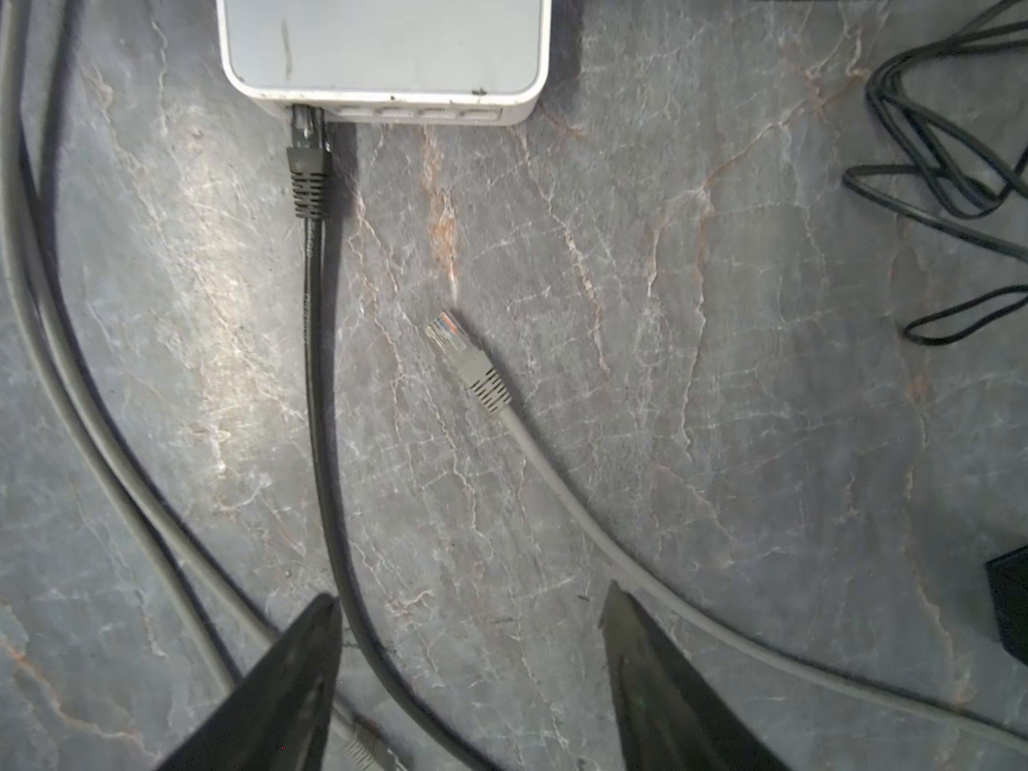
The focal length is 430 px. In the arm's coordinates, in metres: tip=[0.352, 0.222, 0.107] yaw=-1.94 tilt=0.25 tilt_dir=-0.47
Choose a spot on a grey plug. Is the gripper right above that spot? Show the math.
Grey plug: pixel (466, 364)
Spot straight below the gripper: (460, 445)
Error right in the picture ≈ 0.002 m
Error up in the picture ≈ 0.035 m
Picture right, in the arm's axes = (cos(yaw), sin(yaw)) = (cos(-1.94), sin(-1.94)) = (-0.361, -0.933)
Picture up, in the arm's axes = (-sin(yaw), cos(yaw)) = (0.933, -0.361)
Move = error right * picture right + error up * picture up = 0.002 * (-0.361, -0.933) + 0.035 * (0.933, -0.361) = (0.032, -0.015) m
Goal = tip + move = (0.352, 0.222) + (0.032, -0.015) = (0.384, 0.207) m
Distance to move = sqrt(0.032^2 + (-0.015)^2) = 0.035 m
Lined up (within 0.02 m)? 0.035 >= 0.02, so no
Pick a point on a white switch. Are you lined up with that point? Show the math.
White switch: pixel (382, 59)
Spot straight below the gripper: (460, 445)
Error right in the picture ≈ -0.025 m
Error up in the picture ≈ 0.130 m
Picture right, in the arm's axes = (cos(yaw), sin(yaw)) = (cos(-1.94), sin(-1.94)) = (-0.361, -0.933)
Picture up, in the arm's axes = (-sin(yaw), cos(yaw)) = (0.933, -0.361)
Move = error right * picture right + error up * picture up = -0.025 * (-0.361, -0.933) + 0.130 * (0.933, -0.361) = (0.130, -0.024) m
Goal = tip + move = (0.352, 0.222) + (0.130, -0.024) = (0.482, 0.198) m
Distance to move = sqrt(0.130^2 + (-0.024)^2) = 0.132 m
Lined up (within 0.02 m)? 0.132 >= 0.02, so no
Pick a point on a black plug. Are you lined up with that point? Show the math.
Black plug: pixel (308, 181)
Spot straight below the gripper: (460, 445)
Error right in the picture ≈ -0.053 m
Error up in the picture ≈ 0.098 m
Picture right, in the arm's axes = (cos(yaw), sin(yaw)) = (cos(-1.94), sin(-1.94)) = (-0.361, -0.933)
Picture up, in the arm's axes = (-sin(yaw), cos(yaw)) = (0.933, -0.361)
Move = error right * picture right + error up * picture up = -0.053 * (-0.361, -0.933) + 0.098 * (0.933, -0.361) = (0.111, 0.014) m
Goal = tip + move = (0.352, 0.222) + (0.111, 0.014) = (0.463, 0.236) m
Distance to move = sqrt(0.111^2 + 0.014^2) = 0.112 m
Lined up (within 0.02 m)? 0.112 >= 0.02, so no
